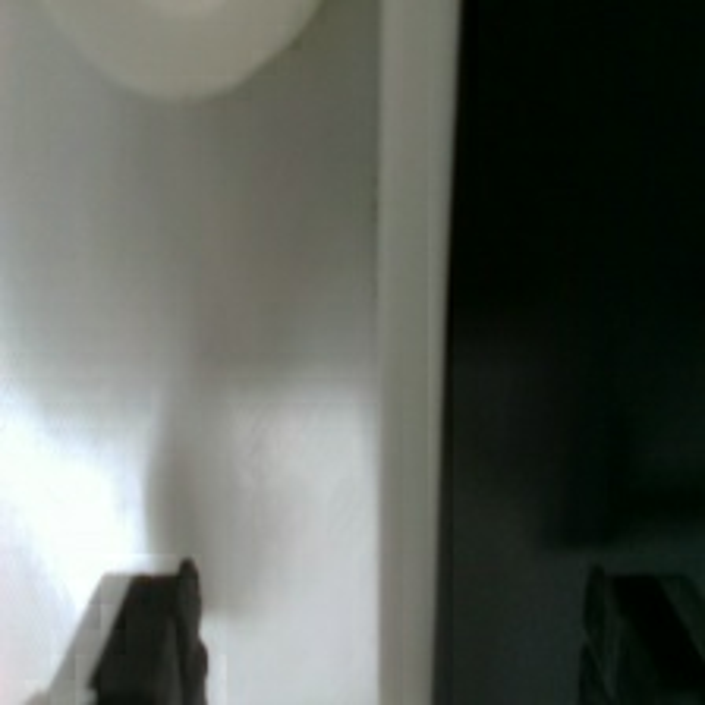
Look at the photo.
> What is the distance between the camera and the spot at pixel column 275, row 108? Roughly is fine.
The spot at pixel column 275, row 108 sits about 8cm away.
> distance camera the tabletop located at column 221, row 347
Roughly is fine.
9cm.
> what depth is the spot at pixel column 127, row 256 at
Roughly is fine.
Somewhere near 8cm.
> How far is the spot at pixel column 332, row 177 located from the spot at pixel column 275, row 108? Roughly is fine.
I get 1cm.
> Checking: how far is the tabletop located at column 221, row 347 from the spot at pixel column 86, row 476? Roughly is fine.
Roughly 3cm in a straight line.
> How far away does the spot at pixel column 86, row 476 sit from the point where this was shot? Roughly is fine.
The depth is 9cm.
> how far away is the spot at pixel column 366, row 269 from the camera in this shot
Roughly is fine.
Somewhere near 8cm.
